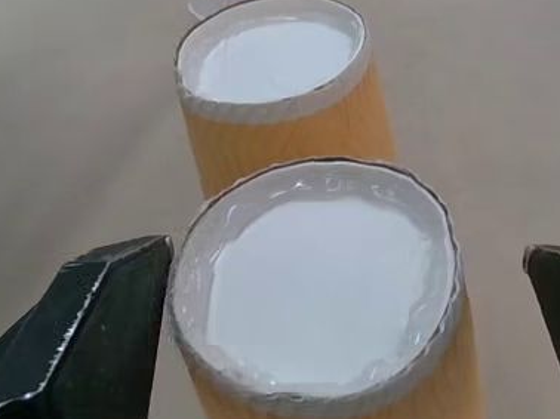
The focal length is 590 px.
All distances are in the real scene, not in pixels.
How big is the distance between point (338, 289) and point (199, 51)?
0.088 metres

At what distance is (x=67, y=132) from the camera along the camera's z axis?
11.14 inches

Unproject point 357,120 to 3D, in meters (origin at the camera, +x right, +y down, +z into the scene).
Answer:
(0.020, -0.022, 0.148)

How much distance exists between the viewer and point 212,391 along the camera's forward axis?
9.3 centimetres

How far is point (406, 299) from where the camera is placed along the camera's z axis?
0.089m

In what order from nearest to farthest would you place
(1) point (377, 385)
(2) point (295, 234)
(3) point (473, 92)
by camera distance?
(1) point (377, 385) → (2) point (295, 234) → (3) point (473, 92)

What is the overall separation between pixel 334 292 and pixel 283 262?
11 mm

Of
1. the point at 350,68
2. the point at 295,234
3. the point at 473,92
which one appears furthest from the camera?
the point at 473,92

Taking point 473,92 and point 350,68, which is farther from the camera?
point 473,92

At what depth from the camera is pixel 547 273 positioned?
3.63 inches

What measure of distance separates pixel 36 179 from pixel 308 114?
16.9 cm

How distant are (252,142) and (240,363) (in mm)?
67

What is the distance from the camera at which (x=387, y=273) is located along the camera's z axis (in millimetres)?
94

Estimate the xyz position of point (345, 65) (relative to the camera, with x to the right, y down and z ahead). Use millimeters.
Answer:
(16, -34, 139)

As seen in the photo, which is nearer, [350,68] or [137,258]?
[137,258]

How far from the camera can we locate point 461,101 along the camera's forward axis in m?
0.244

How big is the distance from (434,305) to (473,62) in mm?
202

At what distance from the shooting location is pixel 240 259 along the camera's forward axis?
103 millimetres

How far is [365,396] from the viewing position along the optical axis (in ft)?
0.266

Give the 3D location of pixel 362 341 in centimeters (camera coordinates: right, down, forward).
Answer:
(1.2, 1.9, 8.6)

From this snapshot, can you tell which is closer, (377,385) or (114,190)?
(377,385)

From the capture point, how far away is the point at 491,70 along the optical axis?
0.837 ft

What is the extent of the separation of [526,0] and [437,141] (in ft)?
0.384
